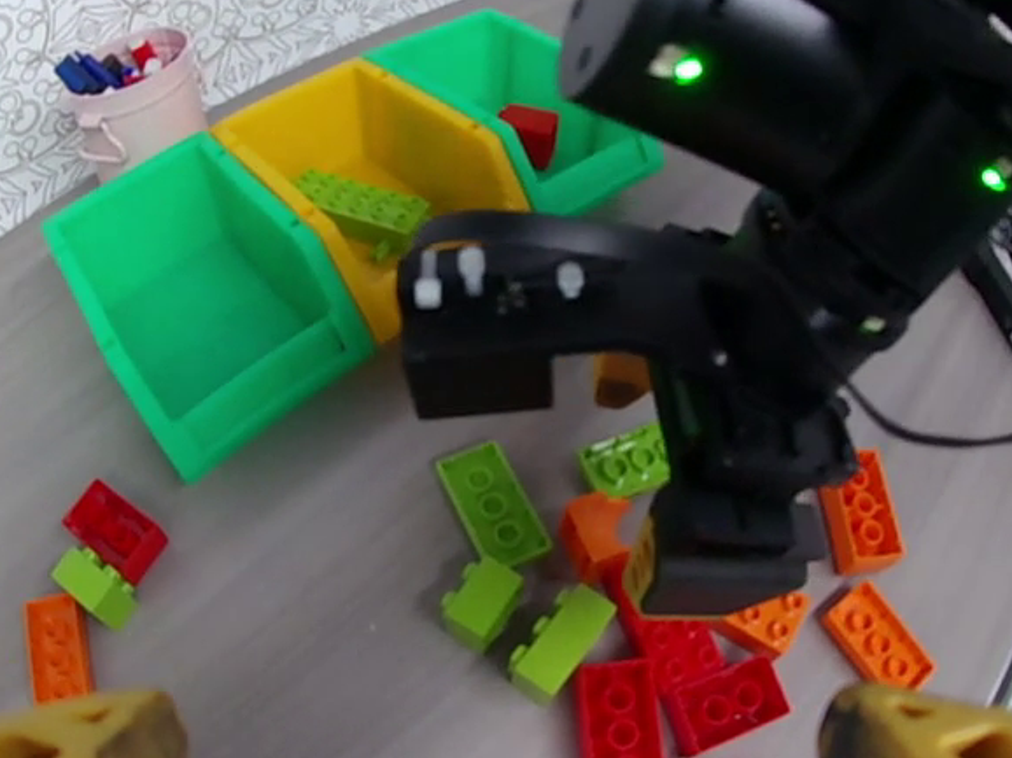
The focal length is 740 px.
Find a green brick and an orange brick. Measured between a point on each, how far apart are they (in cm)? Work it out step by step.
Green brick: at (505, 527), depth ~ 34.2 cm
Orange brick: at (874, 638), depth ~ 30.2 cm
Offset across the image ~ 18.8 cm
Depth offset = 34.2 - 30.2 = 4.0 cm
Total distance = sqrt(offset across the image**2 + depth offset**2) = sqrt(18.8**2 + 4.0**2) = 19.2 cm
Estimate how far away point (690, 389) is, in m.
0.205
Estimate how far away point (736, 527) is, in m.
0.196
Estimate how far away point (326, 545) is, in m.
0.344
